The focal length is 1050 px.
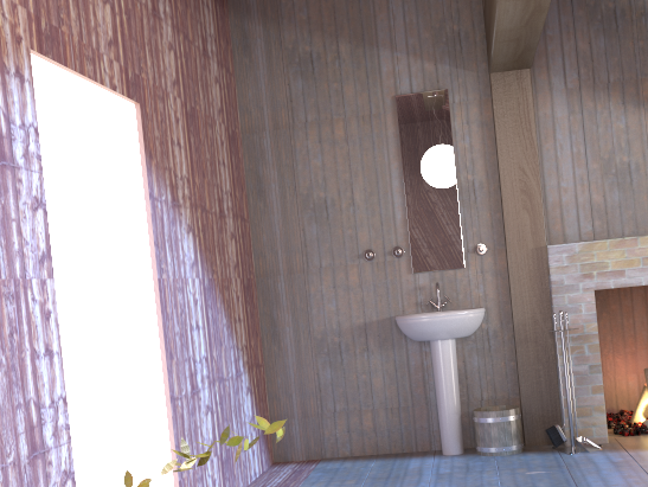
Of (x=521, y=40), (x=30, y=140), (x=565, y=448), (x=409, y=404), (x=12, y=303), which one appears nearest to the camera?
(x=12, y=303)

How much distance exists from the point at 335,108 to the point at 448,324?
1.70 m

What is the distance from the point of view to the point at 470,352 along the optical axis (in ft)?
23.2

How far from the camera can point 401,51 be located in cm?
722

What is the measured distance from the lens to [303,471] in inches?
267

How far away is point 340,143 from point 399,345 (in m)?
1.43

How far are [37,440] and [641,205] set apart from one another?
15.3ft

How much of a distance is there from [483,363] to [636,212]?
4.55 ft

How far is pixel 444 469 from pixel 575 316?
4.40ft

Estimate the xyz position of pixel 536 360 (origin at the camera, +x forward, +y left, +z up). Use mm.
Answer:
(6933, -1391, -773)

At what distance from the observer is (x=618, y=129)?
701 cm

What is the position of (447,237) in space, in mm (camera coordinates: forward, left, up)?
(7100, -822, 36)

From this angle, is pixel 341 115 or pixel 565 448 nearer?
pixel 565 448

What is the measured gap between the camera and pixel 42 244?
3.79 meters

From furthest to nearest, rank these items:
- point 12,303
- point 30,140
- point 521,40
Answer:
1. point 521,40
2. point 30,140
3. point 12,303

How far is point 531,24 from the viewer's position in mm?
5785

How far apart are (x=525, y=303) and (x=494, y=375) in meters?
0.52

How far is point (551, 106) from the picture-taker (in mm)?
7070

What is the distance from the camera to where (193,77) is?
623 cm

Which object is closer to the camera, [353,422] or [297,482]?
[297,482]

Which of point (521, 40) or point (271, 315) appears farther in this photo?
point (271, 315)

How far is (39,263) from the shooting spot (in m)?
3.75

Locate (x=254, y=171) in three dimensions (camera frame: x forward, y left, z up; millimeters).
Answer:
(7326, 486, 498)
